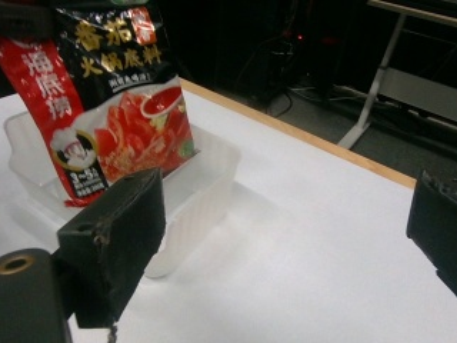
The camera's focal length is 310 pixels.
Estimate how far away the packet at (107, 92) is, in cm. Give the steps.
Real size ~ 13.1 cm
Edge pixels: (35, 121), (173, 66)
Apparent size = sqrt((173 - 35)**2 + (121 - 66)**2) = 149 px
Distance = focal length * real size / apparent size = 310 * 13.1 / 149 = 27.3 cm
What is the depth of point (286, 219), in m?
0.391
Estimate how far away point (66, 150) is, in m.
0.276
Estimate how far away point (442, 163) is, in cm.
168.9
